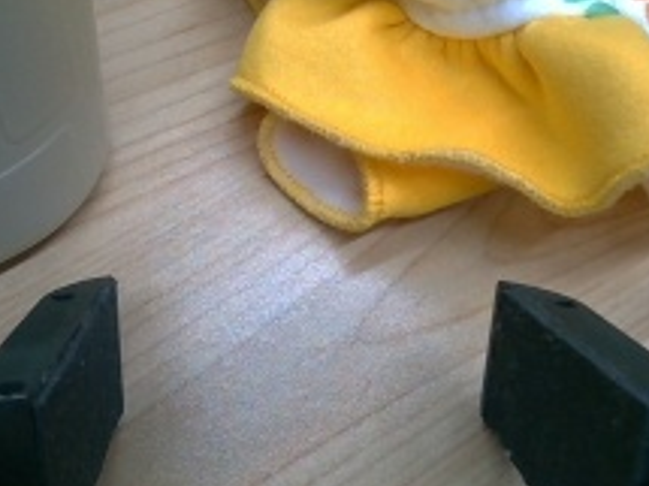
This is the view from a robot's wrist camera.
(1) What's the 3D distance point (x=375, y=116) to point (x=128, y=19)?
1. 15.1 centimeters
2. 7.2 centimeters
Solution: 2
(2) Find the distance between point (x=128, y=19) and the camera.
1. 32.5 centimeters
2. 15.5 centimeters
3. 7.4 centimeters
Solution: 2
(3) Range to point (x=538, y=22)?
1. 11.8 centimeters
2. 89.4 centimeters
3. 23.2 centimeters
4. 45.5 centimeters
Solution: 1
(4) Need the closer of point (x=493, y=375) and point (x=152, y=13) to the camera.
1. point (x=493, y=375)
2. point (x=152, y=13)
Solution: 1
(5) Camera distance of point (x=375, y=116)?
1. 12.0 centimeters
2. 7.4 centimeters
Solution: 1
